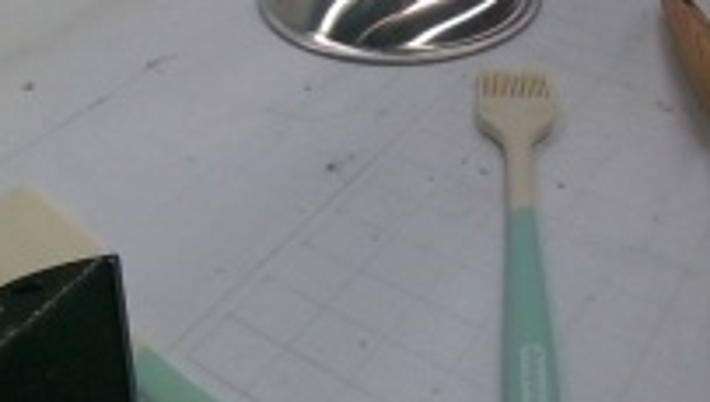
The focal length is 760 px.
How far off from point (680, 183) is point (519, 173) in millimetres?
63

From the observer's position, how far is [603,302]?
0.241 metres

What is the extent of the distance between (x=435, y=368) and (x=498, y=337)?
2.3 cm

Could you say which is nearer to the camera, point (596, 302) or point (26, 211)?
point (596, 302)

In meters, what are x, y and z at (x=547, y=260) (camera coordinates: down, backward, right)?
(0.021, -0.257, 0.066)

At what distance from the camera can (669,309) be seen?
23.6 centimetres

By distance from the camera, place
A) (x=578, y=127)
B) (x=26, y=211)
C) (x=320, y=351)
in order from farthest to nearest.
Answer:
(x=578, y=127) → (x=26, y=211) → (x=320, y=351)

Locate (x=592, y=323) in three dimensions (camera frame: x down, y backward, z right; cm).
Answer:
(3.9, -23.4, 7.6)

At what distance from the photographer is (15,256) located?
273 millimetres

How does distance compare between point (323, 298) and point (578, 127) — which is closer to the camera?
point (323, 298)

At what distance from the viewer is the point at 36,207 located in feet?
0.959

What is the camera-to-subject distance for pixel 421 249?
0.868 feet

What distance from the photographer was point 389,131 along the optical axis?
0.318 meters

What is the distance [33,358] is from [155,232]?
0.697ft

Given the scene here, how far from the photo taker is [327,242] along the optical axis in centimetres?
27.0

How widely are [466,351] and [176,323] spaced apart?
0.093 m

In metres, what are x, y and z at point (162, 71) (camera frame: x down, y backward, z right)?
(-0.059, -0.364, -0.088)

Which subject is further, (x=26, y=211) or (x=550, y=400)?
(x=26, y=211)

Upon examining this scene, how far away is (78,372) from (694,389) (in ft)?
0.620

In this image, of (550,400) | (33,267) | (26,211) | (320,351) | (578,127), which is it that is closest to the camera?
(550,400)

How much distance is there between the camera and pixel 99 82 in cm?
35.9

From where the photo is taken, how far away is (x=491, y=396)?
21.6 cm

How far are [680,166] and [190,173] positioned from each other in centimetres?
19.2
